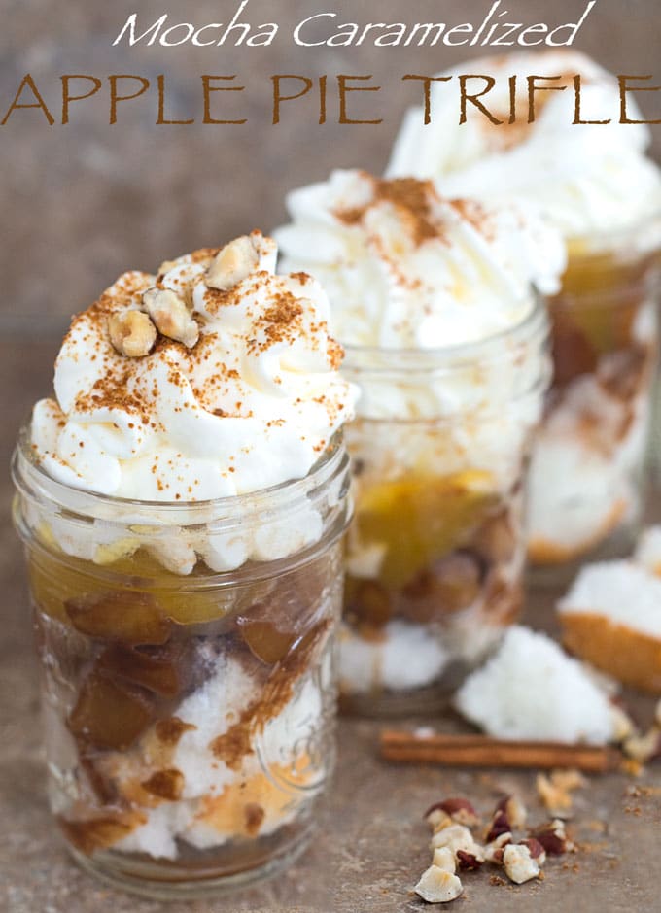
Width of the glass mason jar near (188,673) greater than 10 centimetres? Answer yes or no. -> no
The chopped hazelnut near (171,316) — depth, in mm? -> The camera is 454 millimetres from the chopped hazelnut near (171,316).
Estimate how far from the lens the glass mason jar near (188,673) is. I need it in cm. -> The camera is 45.6 centimetres from the glass mason jar near (188,673).
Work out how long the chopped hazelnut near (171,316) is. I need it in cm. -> About 1.6 centimetres.
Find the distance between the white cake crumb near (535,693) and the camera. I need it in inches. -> About 21.2 inches.
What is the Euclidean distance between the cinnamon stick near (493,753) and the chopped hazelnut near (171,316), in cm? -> Roughly 15.3 centimetres in a straight line.
